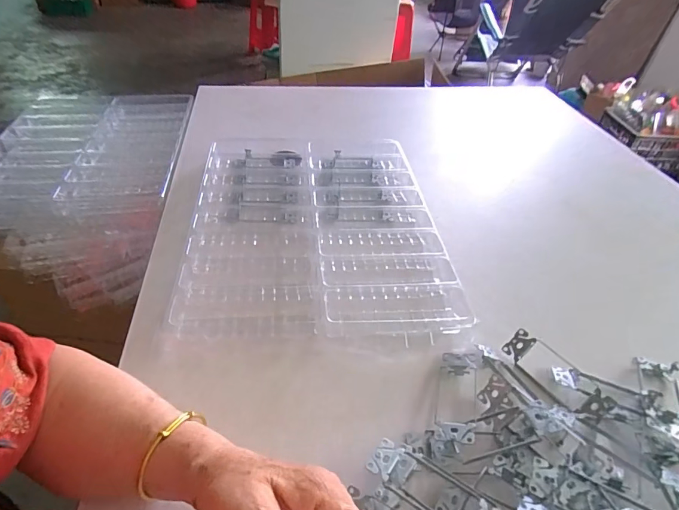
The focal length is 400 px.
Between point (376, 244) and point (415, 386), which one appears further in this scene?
point (376, 244)

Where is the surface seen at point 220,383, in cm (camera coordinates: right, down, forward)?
(-12.2, 13.1, 40.3)

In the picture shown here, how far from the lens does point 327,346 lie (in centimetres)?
44.4

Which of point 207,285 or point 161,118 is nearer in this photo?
point 207,285

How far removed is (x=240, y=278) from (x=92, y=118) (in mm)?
617

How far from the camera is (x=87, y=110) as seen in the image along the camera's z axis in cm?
84.9

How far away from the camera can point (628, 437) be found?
0.389 meters

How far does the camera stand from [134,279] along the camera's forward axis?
750 millimetres

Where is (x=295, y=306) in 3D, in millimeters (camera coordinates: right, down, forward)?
(-54, 62, 480)

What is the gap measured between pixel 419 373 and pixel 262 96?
2.512 feet

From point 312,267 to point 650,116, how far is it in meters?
2.176

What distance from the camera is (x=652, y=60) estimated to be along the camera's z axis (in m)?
2.209

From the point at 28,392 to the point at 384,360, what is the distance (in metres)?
0.317

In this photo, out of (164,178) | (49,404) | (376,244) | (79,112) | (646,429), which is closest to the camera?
(49,404)

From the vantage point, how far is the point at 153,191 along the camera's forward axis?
2.162ft

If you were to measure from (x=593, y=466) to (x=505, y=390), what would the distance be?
0.084 metres

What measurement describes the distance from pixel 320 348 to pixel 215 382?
0.115 m

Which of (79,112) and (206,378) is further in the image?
(79,112)

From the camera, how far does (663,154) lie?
1943 mm

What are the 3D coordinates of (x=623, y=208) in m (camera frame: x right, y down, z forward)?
(0.448, -0.073, 0.661)

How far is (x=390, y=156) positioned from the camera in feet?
2.332

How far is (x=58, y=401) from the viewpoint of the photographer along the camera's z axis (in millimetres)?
313

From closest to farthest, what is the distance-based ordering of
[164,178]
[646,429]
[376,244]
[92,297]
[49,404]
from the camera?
[49,404] → [646,429] → [376,244] → [164,178] → [92,297]
